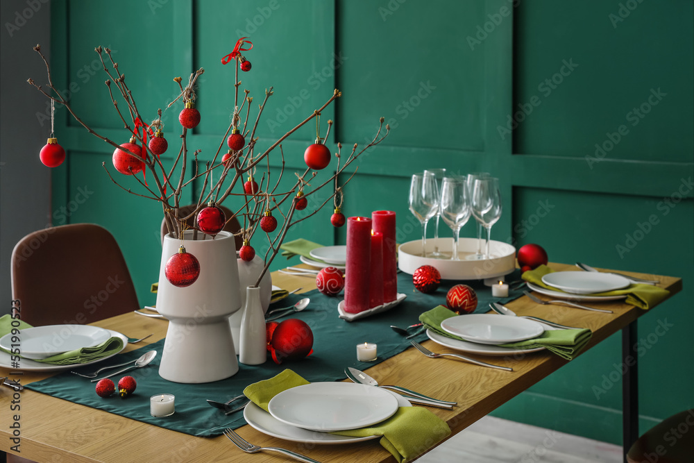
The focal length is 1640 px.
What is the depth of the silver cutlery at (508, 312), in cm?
346.0
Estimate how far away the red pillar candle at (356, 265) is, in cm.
343.1
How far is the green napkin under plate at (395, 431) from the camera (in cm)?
279.4
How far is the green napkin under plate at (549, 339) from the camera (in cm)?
317.1
